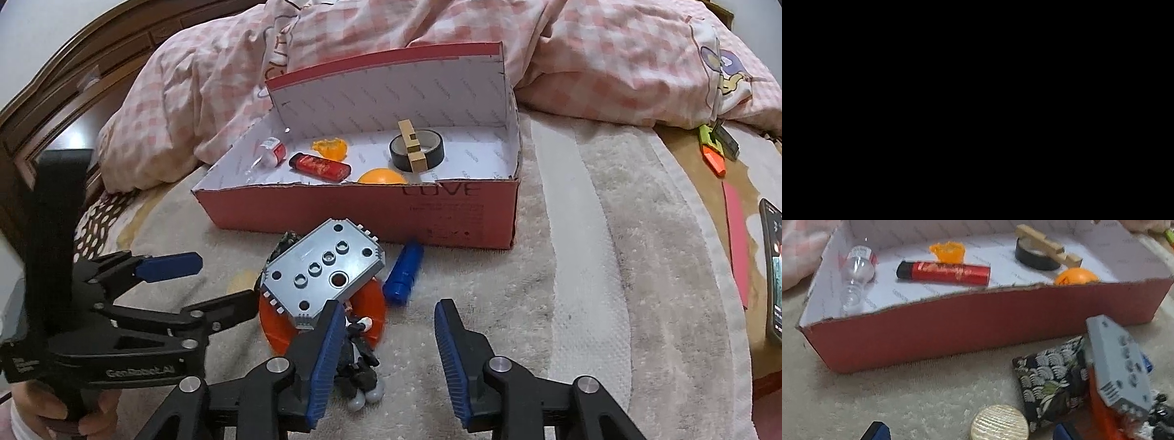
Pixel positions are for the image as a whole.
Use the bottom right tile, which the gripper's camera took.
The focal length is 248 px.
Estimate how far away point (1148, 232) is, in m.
0.31
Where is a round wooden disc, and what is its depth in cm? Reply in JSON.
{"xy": [1000, 433], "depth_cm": 12.3}
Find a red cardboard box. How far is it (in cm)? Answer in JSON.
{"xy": [985, 329], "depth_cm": 14.9}
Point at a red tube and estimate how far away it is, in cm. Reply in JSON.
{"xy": [943, 274], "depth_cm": 19.9}
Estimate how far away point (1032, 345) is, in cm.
16.9
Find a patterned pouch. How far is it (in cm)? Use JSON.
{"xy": [1050, 382], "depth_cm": 12.2}
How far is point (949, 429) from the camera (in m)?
0.14
